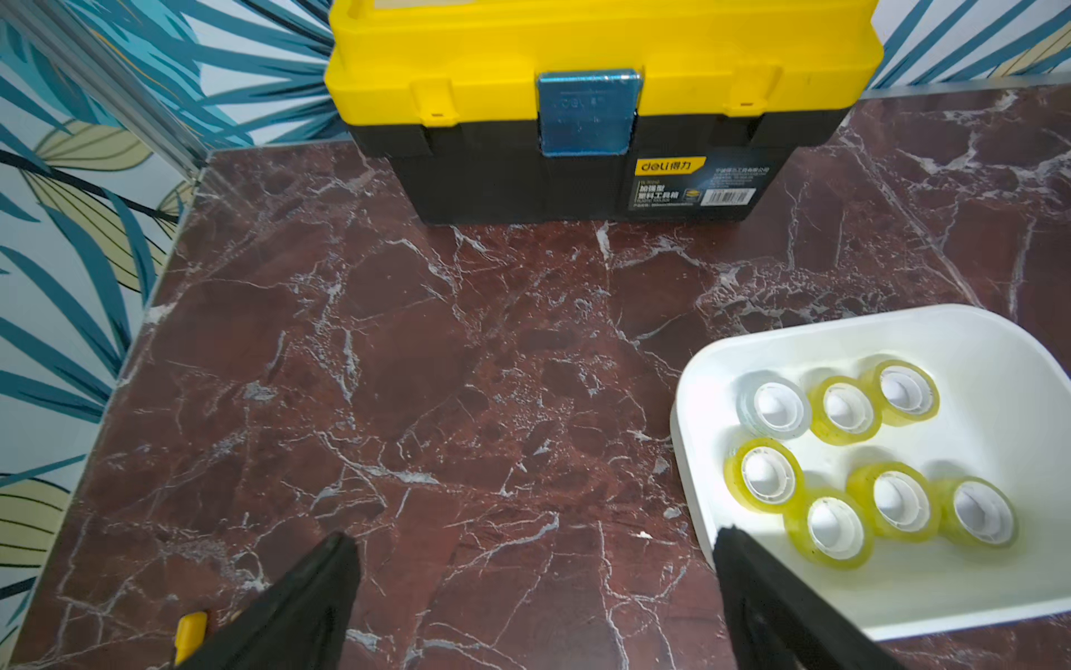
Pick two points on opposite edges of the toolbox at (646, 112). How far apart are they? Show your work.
Actual span: about 34.1 cm
Edge pixels: (339, 112), (847, 112)
Apparent span = 847 - 339 = 508 px
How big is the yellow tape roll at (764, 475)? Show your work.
Actual span: about 5.3 cm
Edge pixels: (739, 502), (790, 451)
Apparent span = sqrt((790 - 739)^2 + (502 - 451)^2) = 72 px
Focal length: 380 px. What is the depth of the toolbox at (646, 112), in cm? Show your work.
Distance from the camera = focal length * actual span / apparent span = 380 * 34.1 / 508 = 25.5 cm
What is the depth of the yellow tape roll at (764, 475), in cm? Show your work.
Distance from the camera = focal length * actual span / apparent span = 380 * 5.3 / 72 = 28.0 cm
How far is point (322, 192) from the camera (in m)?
0.425
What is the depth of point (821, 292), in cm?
34.1
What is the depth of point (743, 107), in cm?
24.4
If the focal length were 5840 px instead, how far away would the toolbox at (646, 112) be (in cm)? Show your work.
Distance from the camera = focal length * actual span / apparent span = 5840 * 34.1 / 508 = 392.0 cm
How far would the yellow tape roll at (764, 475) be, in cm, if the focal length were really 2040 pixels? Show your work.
Distance from the camera = focal length * actual span / apparent span = 2040 * 5.3 / 72 = 150.2 cm
